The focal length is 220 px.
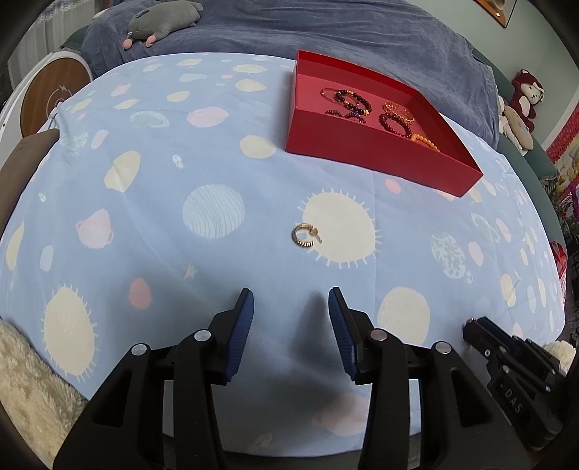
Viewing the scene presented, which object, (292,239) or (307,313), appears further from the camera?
(292,239)

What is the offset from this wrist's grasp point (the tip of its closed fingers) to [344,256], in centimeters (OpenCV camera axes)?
(3.9, -1.9, 2.5)

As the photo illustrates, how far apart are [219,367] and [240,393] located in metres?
0.054

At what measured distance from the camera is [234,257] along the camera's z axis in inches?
5.51

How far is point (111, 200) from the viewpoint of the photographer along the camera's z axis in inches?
5.49

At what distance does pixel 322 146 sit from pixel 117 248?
19.0 cm

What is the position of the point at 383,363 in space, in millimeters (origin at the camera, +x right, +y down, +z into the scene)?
(31, 43, 61)

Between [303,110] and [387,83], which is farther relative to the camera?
[387,83]

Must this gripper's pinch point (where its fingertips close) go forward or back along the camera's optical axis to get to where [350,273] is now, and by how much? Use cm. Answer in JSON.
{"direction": "forward", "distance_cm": 1.9}

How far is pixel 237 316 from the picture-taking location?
0.303ft

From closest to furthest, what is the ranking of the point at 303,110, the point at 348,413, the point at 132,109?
1. the point at 348,413
2. the point at 303,110
3. the point at 132,109

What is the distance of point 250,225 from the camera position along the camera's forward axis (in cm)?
15.4

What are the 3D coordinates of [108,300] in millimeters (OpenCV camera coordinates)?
(-118, 43, 105)

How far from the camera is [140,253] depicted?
0.126 metres

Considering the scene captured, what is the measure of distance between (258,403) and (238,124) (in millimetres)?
243

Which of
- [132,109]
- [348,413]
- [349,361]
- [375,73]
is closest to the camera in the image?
[349,361]

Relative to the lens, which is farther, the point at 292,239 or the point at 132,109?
the point at 132,109

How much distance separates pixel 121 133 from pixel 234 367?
262 millimetres

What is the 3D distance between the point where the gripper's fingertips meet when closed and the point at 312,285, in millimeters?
18

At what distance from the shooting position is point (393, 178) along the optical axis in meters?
0.213

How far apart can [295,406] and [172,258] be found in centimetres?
11.9

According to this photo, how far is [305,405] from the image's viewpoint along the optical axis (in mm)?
101

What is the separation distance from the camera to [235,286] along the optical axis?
131 millimetres

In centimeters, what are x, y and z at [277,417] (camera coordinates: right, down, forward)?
(-0.7, 10.3, 9.5)

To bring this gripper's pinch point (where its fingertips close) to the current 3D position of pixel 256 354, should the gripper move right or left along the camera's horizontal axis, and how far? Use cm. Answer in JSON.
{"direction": "left", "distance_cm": 1.9}

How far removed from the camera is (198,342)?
0.072 meters

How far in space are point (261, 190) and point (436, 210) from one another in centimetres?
18.7
